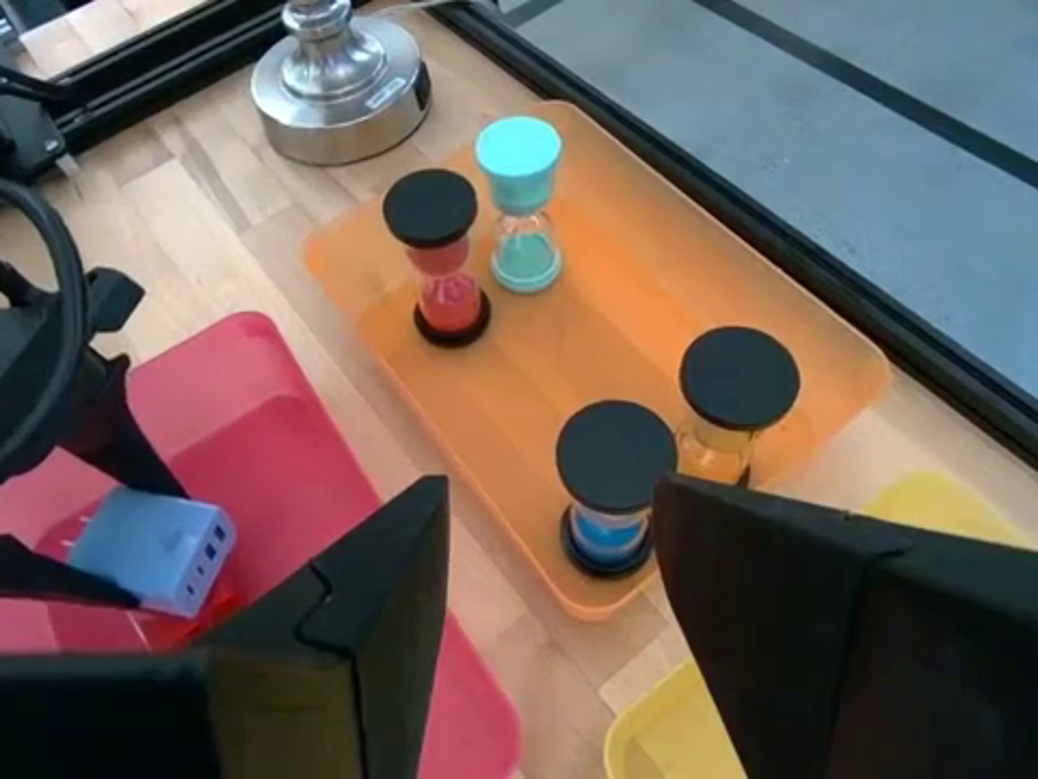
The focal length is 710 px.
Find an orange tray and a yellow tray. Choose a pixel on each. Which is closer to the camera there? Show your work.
Orange tray: at (580, 345), depth ~ 41.5 cm
Yellow tray: at (667, 743), depth ~ 30.8 cm
Depths: 30.8 < 41.5
Answer: yellow tray
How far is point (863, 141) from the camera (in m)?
1.594
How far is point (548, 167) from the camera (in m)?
0.356
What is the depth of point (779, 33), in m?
1.823
